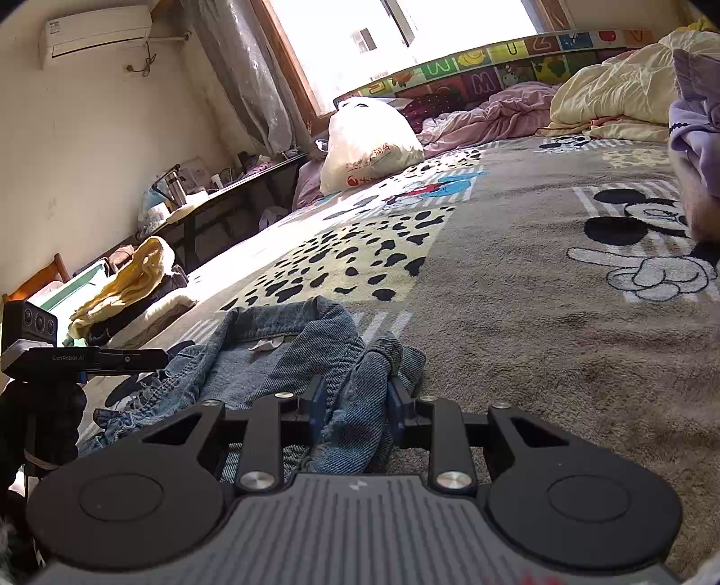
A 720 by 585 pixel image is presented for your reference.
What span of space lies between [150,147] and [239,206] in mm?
754

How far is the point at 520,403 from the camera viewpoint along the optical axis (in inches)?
5.79

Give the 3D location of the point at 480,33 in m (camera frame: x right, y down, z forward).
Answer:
(0.601, -1.299, 1.134)

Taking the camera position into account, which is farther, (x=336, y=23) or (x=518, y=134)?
(x=336, y=23)

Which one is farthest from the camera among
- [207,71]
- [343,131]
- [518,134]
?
[207,71]

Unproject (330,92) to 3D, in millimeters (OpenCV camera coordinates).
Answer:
(-147, -1203, 1640)

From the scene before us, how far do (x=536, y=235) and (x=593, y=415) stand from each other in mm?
218

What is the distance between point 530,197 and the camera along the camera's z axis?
38.4 cm

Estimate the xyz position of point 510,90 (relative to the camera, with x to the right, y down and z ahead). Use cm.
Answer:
(60.5, -83.1, 101.0)

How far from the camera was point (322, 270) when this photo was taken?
0.418 meters

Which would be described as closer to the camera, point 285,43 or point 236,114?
point 285,43

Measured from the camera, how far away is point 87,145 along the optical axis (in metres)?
1.298

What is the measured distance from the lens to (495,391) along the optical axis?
163 mm

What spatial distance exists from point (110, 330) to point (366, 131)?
97.4 centimetres

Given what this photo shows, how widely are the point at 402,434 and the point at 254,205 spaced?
2300mm

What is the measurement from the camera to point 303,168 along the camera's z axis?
1468mm

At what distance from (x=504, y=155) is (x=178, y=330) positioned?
788mm

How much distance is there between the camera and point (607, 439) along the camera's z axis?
0.106 m

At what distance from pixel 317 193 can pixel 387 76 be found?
2.458 feet

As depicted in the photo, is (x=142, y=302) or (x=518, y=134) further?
(x=518, y=134)

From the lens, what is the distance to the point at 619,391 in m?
0.122

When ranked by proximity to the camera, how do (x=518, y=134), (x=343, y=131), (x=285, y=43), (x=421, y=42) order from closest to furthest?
(x=518, y=134), (x=343, y=131), (x=421, y=42), (x=285, y=43)

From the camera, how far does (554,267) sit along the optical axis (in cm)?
23.5
